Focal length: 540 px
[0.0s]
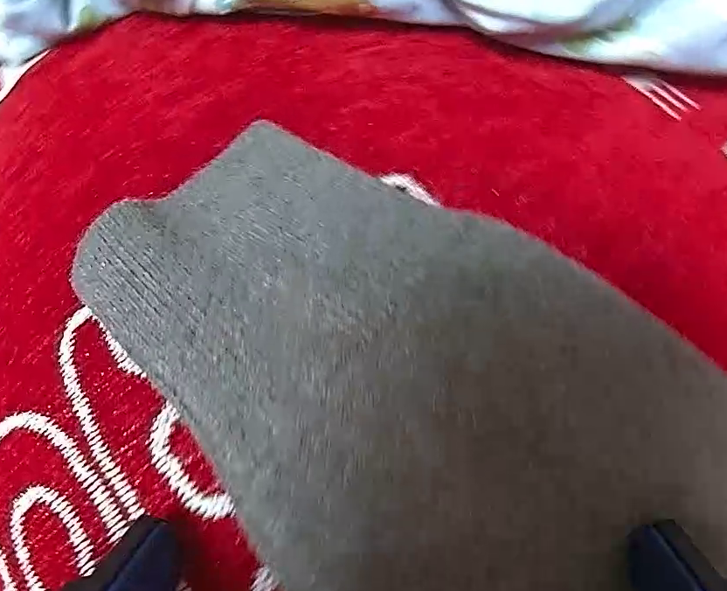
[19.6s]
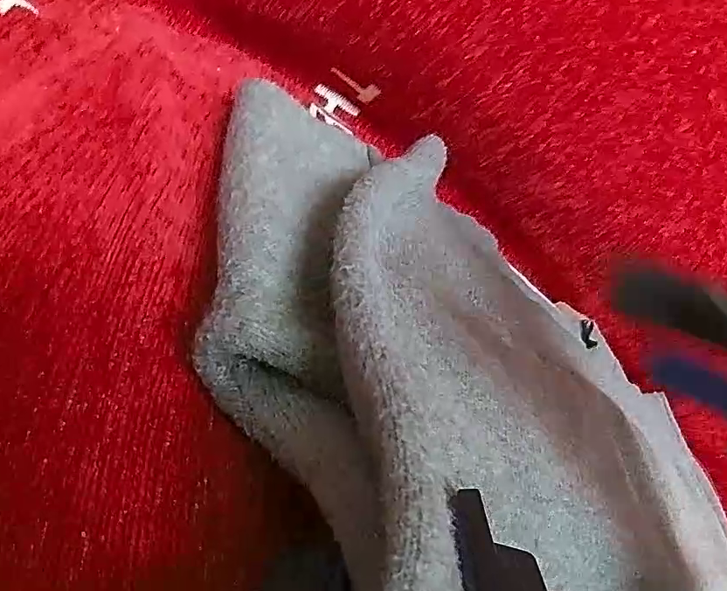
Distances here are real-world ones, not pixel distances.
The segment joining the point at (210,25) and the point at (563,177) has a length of 243 mm.
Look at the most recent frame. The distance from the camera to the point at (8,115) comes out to 150 mm.
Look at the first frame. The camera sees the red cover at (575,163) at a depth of 144 mm.
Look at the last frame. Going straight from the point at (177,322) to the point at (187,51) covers 198 mm.
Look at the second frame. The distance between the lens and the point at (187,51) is 260 mm.
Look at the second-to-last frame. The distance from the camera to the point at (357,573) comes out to 93 mm.
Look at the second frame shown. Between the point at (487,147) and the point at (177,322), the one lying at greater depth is the point at (487,147).
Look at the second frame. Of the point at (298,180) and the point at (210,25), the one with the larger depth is the point at (210,25).
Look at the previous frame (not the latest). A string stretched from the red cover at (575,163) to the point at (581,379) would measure 67 mm.
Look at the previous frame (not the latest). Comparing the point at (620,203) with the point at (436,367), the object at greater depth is the point at (620,203).
